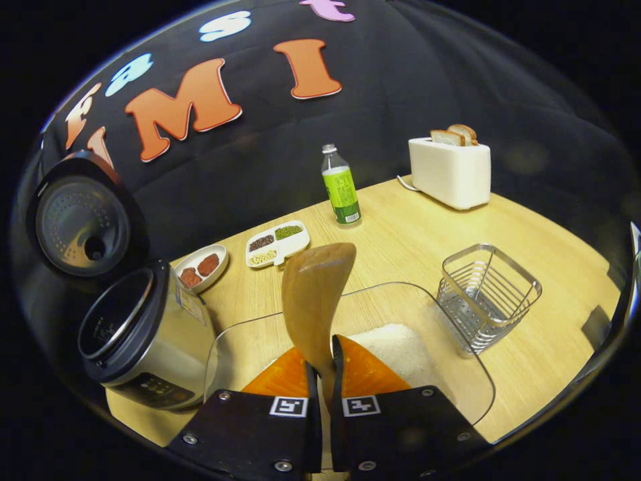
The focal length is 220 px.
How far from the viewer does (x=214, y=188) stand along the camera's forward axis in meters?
0.617

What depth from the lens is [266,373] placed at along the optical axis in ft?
0.282

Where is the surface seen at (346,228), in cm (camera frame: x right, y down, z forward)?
(6.1, -3.3, 49.3)

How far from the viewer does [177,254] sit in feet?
2.312

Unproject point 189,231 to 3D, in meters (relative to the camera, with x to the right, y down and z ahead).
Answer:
(-0.475, -0.039, 0.668)

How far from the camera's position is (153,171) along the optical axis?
0.516 meters

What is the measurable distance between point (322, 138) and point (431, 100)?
19.24 inches

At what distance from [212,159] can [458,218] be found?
2.301 ft

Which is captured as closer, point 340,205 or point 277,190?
point 340,205

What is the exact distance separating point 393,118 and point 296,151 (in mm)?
370

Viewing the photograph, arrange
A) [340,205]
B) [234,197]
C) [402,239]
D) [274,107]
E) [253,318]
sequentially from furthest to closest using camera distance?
[234,197] > [274,107] > [340,205] > [402,239] > [253,318]

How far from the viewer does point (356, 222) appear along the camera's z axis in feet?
1.590

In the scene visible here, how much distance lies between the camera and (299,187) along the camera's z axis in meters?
0.686

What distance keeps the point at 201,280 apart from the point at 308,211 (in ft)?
1.283

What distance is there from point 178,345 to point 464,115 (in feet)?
3.608

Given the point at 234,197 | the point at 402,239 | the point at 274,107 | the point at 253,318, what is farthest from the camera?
the point at 234,197

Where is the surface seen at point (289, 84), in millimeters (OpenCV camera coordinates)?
(-98, -548, 486)

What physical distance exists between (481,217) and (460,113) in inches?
24.55

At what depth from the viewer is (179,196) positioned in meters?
0.594

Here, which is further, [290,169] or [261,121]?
[290,169]

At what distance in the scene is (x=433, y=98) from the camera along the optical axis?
561mm

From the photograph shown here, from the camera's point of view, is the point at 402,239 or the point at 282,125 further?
the point at 282,125

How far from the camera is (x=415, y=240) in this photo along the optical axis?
378 millimetres
